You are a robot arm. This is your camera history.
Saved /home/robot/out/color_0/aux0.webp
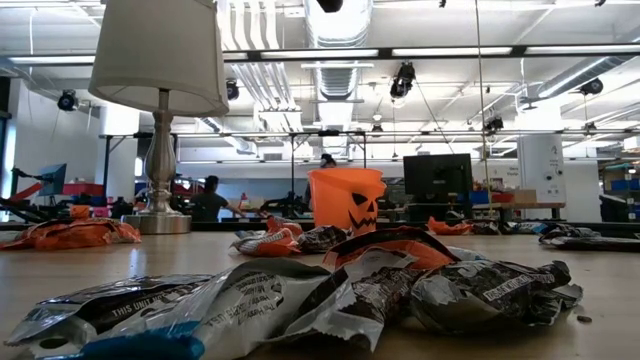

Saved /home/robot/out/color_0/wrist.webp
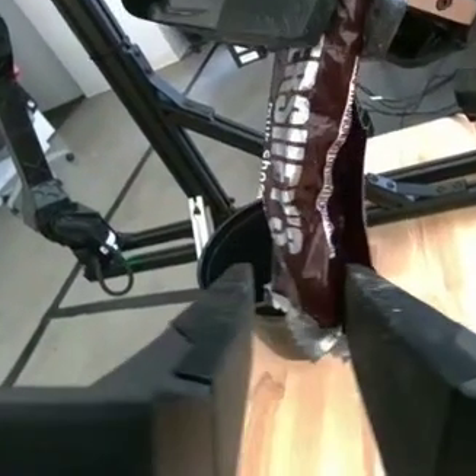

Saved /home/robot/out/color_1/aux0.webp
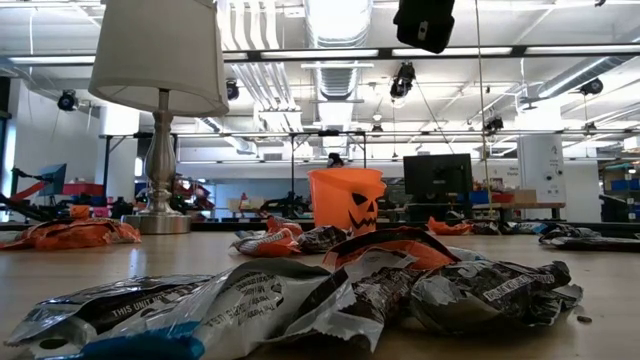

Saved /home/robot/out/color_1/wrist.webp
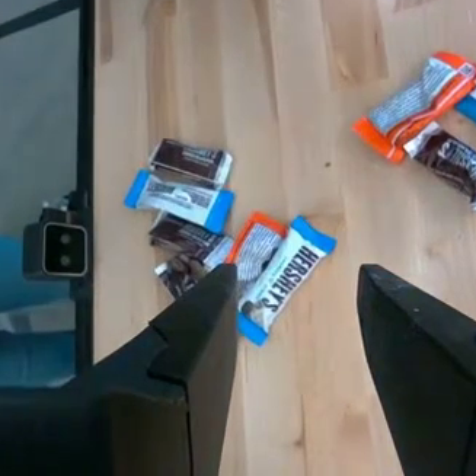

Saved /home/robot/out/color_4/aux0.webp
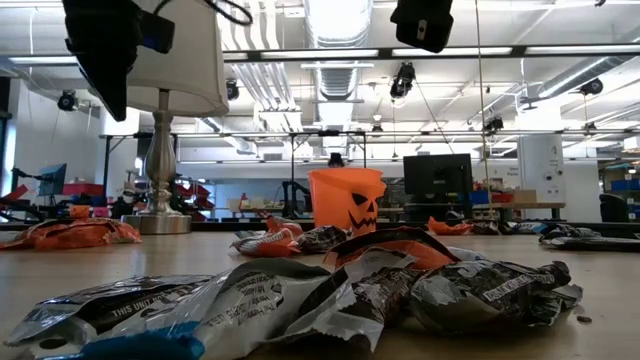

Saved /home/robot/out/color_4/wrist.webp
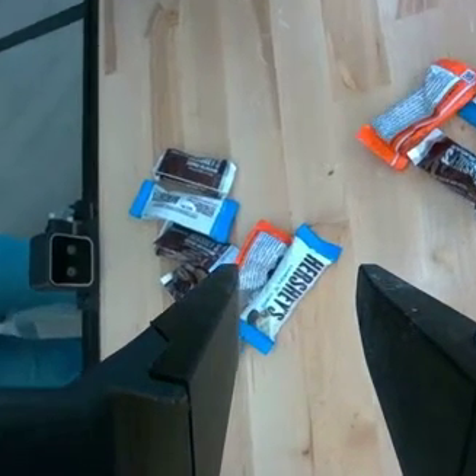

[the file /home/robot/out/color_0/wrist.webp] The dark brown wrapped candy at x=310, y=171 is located 0.03 m from the end effector's fingertips.
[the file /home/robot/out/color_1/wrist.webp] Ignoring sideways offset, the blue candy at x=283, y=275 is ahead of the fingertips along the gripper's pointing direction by 0.19 m.
